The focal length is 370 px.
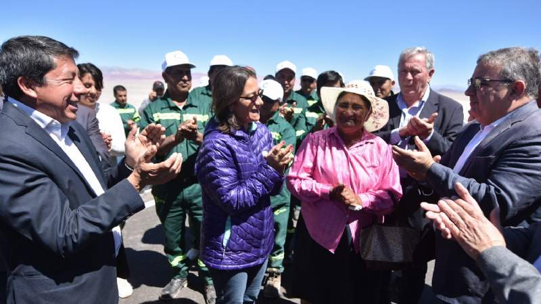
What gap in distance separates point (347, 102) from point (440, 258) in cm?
126

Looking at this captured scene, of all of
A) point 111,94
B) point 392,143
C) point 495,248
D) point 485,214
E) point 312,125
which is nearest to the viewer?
point 495,248

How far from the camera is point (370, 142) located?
2.72m

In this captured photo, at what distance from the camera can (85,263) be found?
1.63 meters

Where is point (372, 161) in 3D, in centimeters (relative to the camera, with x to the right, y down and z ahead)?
(74, 7, 268)

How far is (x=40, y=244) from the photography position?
4.69 ft

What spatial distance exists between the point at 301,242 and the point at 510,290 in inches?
67.5

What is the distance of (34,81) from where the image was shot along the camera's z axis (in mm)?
1563

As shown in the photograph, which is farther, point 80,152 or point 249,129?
point 249,129

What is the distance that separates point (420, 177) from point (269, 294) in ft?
6.89

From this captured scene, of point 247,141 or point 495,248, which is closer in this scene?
point 495,248

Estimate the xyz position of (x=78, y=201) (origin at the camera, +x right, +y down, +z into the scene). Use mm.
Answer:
(-848, 218, 1624)

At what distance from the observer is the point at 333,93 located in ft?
9.58

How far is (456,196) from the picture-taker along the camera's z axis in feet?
6.10

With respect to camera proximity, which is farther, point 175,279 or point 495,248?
point 175,279

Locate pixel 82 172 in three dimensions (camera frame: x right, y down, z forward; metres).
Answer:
(-0.88, 0.10, 1.73)

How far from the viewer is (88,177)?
1.78 meters

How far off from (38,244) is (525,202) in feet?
7.17

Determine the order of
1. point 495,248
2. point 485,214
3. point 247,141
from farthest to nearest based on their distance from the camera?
point 247,141 → point 485,214 → point 495,248

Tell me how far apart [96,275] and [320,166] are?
1.62m

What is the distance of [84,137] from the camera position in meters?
2.02

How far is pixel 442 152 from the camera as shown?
3.00 m

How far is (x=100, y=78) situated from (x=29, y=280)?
2.97 m
